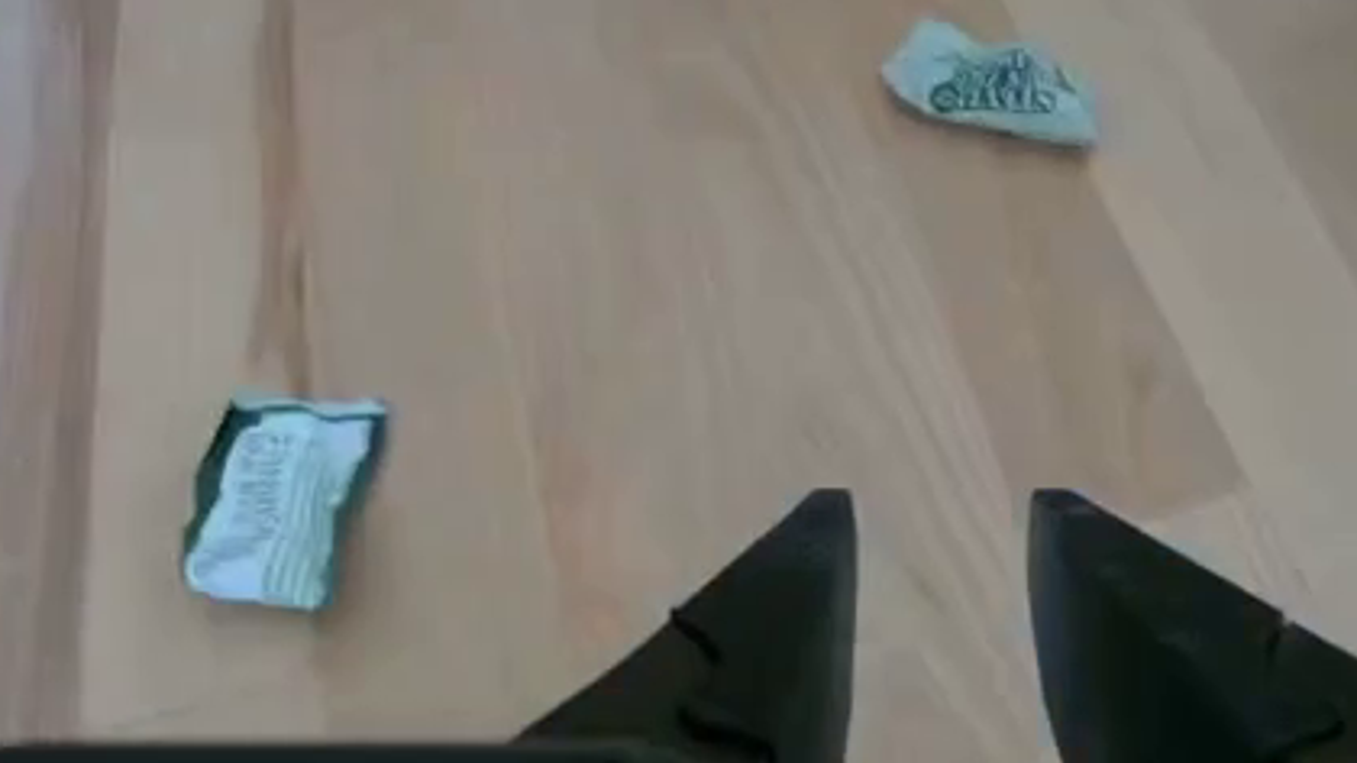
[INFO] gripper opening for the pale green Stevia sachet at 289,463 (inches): 1.3
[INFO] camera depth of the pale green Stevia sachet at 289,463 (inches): 8.5
